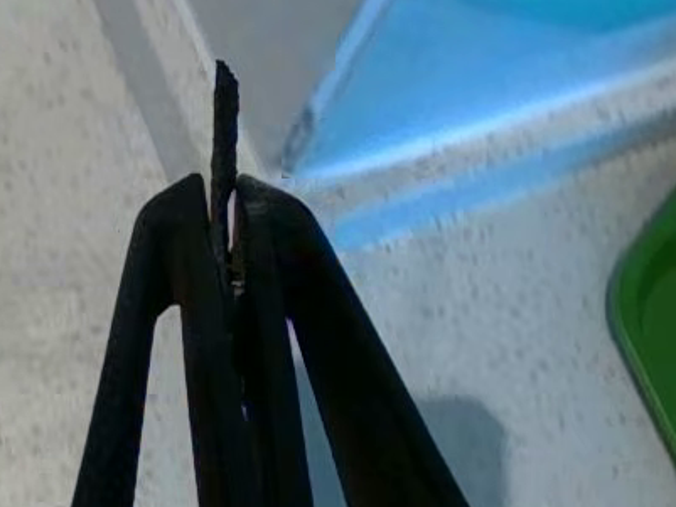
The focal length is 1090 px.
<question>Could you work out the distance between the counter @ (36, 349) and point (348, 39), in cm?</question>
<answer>14.5 centimetres</answer>
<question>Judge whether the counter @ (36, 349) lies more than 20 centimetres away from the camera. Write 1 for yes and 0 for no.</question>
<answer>1</answer>
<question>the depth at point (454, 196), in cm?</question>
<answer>36.1 centimetres</answer>
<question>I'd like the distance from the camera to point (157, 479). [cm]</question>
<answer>31.2 centimetres</answer>
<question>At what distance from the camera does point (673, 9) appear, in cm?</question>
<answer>31.6 centimetres</answer>
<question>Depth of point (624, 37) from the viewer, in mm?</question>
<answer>323 millimetres</answer>
